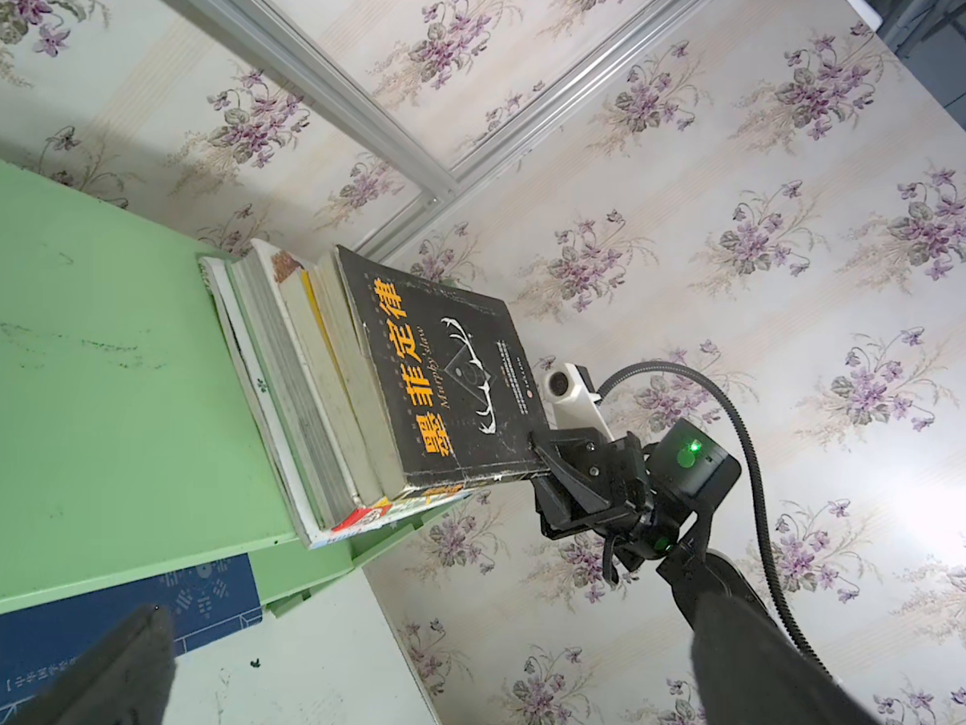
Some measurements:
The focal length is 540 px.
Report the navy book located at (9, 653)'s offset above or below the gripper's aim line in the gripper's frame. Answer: 17.0 centimetres down
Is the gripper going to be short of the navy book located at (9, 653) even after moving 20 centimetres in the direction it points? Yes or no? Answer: No
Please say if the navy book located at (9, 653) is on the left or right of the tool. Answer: left
